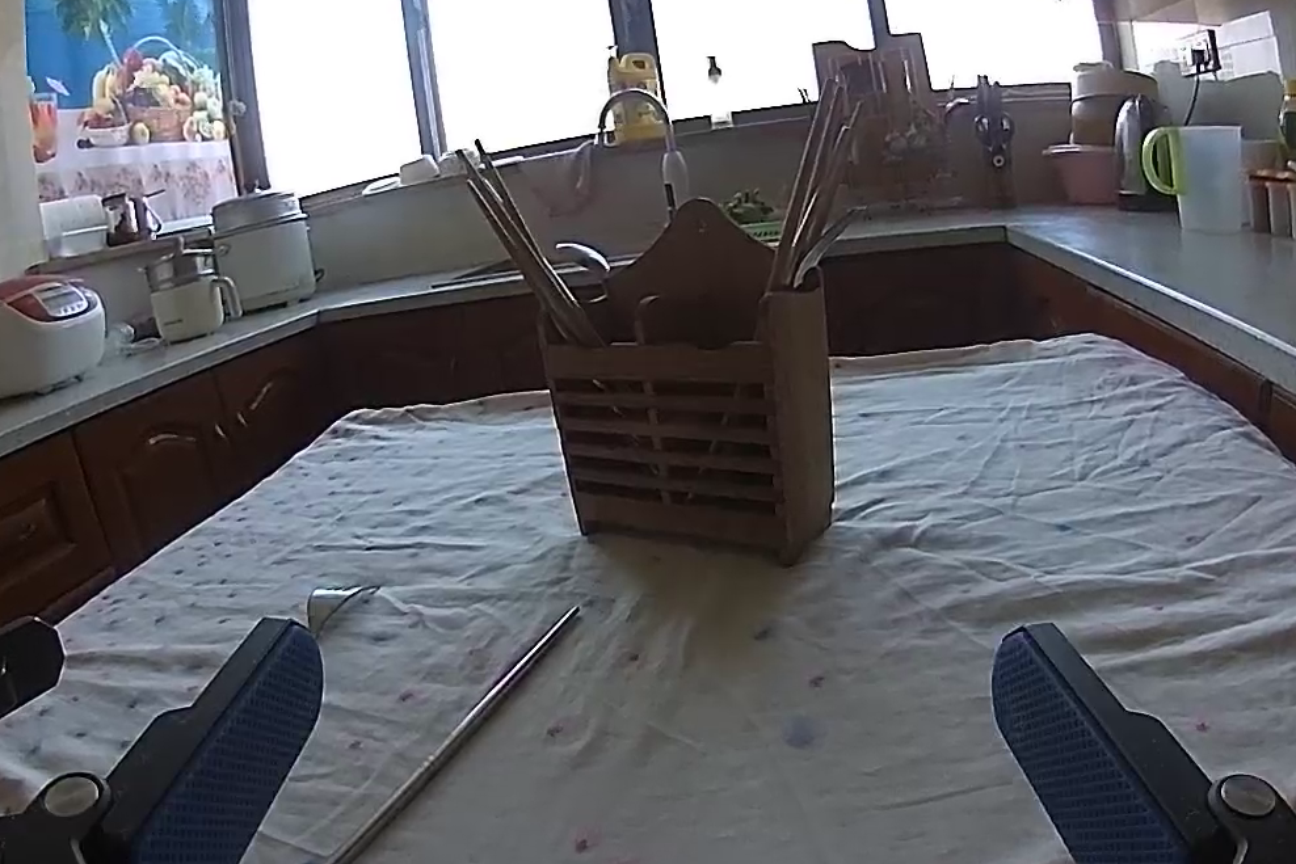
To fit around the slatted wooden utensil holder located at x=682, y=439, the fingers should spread 16 centimetres.
